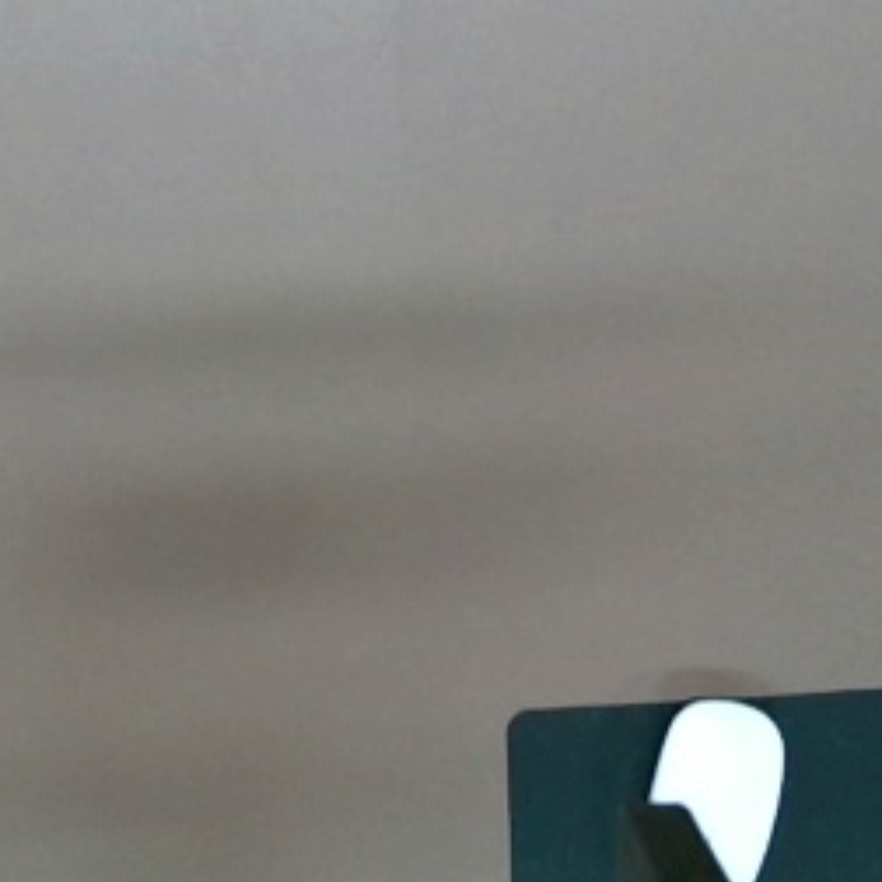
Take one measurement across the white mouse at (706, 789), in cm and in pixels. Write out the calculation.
Actual size ≈ 6.0 cm
Edge pixels: (657, 777), (779, 808)
Size in the image = sqrt((779 - 657)^2 + (808 - 777)^2) = 126 px
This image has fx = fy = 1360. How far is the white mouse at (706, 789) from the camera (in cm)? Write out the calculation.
Distance = focal length * actual size / size in the image = 1360 * 6.0 / 126 = 64.8 cm
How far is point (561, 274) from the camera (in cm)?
59.4
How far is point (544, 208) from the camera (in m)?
0.588
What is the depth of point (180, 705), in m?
0.634
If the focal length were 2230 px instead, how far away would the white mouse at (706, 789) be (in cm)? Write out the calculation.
Distance = focal length * actual size / size in the image = 2230 * 6.0 / 126 = 106.2 cm
